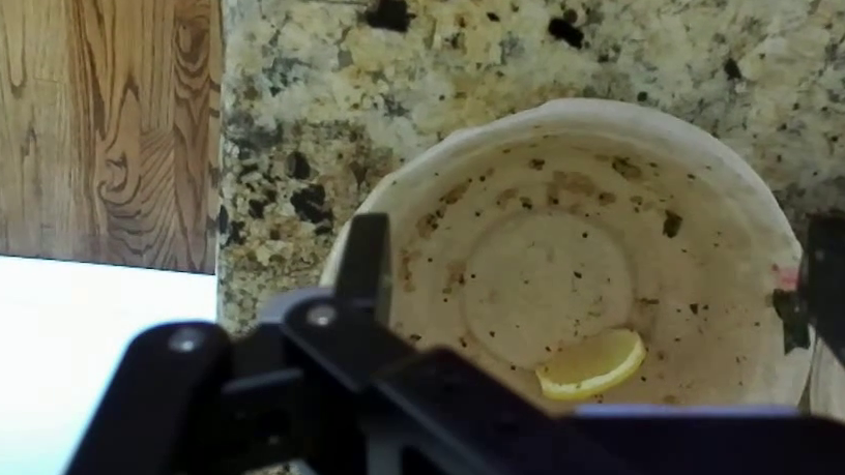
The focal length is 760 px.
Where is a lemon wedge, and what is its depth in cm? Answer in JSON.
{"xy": [598, 362], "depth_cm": 36.3}
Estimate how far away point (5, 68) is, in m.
1.270
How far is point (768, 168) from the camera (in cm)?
35.3
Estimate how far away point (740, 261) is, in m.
0.327
